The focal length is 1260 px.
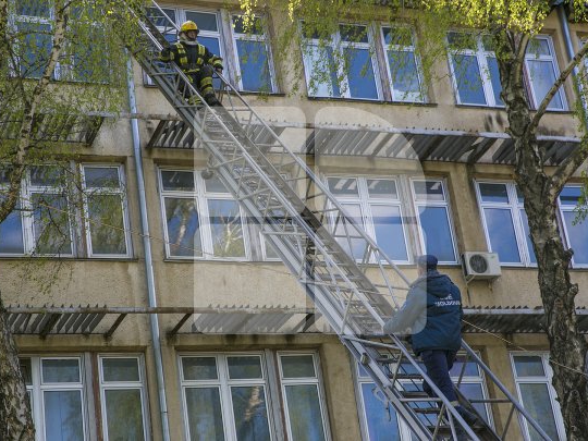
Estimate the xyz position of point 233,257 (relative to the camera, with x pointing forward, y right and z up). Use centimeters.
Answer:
(1914, -92, -56)

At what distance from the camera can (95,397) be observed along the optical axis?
1729 centimetres

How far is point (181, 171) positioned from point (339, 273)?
546 cm

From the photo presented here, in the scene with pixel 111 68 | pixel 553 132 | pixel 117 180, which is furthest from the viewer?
pixel 553 132

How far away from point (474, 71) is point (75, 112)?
8817mm

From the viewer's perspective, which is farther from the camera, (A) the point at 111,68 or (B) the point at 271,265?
(B) the point at 271,265

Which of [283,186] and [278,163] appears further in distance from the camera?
[278,163]

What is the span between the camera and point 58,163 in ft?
52.3

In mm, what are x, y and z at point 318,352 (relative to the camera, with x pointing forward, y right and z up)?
(18981, 369, -1986)

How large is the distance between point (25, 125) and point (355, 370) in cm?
720

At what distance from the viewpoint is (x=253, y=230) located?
19.5 metres

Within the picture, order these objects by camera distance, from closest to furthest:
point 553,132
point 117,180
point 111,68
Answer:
point 111,68 → point 117,180 → point 553,132

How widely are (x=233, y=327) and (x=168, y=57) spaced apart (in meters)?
3.95

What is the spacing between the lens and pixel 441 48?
16.8 m

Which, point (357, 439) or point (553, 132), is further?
point (553, 132)

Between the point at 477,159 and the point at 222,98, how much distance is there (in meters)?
4.60

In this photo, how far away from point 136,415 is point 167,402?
46 cm

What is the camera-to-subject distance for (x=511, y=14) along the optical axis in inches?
640

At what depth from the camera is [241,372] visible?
1839 centimetres

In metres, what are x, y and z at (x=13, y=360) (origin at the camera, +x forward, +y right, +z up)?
(13.25, -2.94, -1.47)

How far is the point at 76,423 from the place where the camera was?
17.1 m

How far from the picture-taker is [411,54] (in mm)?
22272

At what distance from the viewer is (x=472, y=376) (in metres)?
19.7
